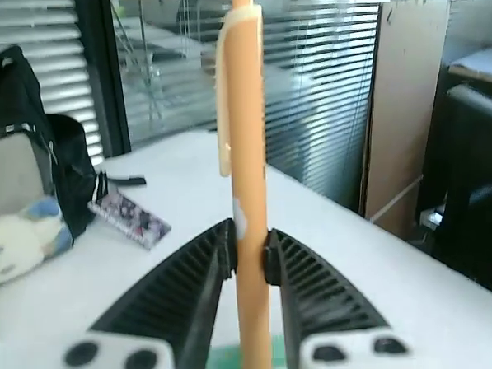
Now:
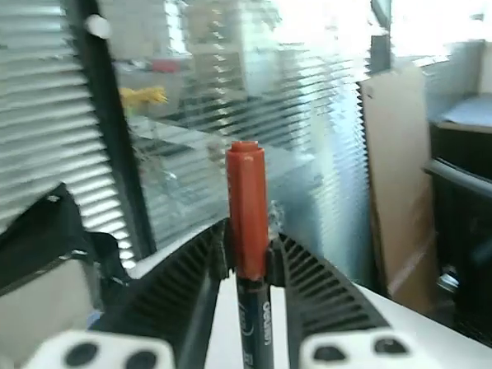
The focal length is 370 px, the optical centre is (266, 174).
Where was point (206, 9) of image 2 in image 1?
out of view
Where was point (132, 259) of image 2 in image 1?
[100, 154]
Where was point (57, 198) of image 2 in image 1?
[9, 61]
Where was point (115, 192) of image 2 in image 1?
[87, 77]
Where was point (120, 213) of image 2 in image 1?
[91, 103]
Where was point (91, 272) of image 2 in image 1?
[44, 152]
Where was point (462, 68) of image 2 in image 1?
[488, 11]
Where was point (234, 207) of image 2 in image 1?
moved
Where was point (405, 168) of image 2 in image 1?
[407, 109]
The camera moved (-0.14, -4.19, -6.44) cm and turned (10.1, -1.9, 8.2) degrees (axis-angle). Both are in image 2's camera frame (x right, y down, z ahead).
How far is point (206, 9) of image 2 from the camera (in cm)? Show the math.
Match in image 1: out of view, so can't triangulate
Depth by eye ~ 76.2 cm
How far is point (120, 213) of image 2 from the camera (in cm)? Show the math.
Match in image 1: (91, 103)
Lens distortion: small
With the camera's turn undone = (91, 103) rotated by (-10.1, 1.9, -8.2) degrees = (104, 193)
Disparity in y = 193 - 213 = -20 px
Pixels from centre = 193 - 174 = 19 px
Depth = (focal length * move down - pixels from centre * move ahead) / disparity = (370 * (-4.19) - 19 * (-6.44)) / (-20) = (-1550.3 - (-122.36)) / (-20) = -1427.94 / (-20) = 71.4 cm
